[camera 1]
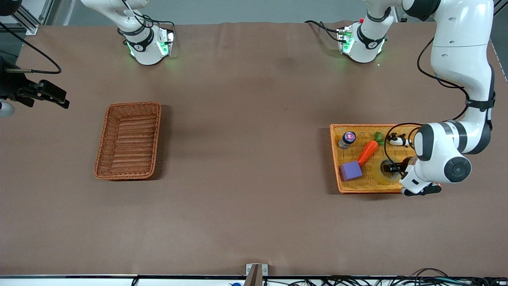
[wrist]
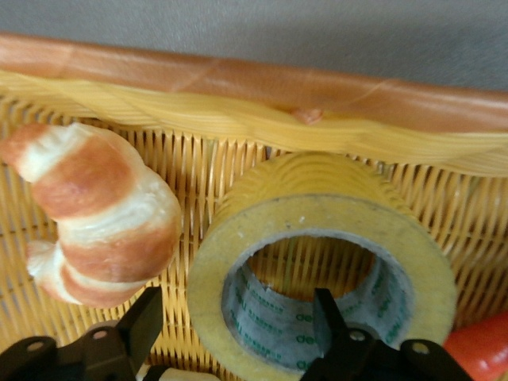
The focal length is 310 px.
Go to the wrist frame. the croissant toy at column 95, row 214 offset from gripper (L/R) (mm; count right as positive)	-51
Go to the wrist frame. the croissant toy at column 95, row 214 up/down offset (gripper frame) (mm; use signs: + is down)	-58
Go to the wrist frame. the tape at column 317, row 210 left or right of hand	right
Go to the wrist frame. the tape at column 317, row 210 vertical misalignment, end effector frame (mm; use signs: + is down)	-61
